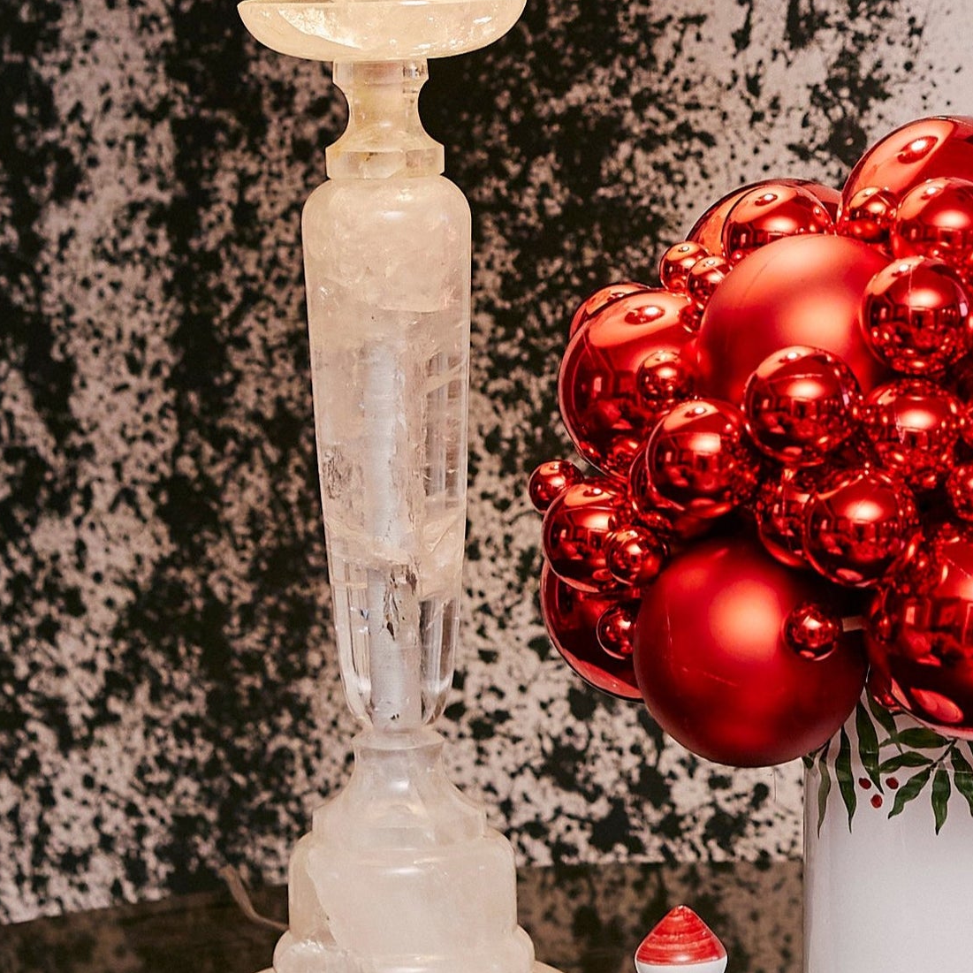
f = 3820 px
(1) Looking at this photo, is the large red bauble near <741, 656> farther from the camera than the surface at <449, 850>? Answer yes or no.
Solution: No
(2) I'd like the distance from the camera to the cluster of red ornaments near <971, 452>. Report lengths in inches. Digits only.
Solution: 50.9
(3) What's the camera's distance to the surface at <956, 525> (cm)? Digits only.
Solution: 128.6
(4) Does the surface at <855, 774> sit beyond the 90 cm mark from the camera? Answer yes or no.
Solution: Yes
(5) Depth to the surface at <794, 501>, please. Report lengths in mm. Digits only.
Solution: 1284
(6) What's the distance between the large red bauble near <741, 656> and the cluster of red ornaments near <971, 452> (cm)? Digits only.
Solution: 10.4
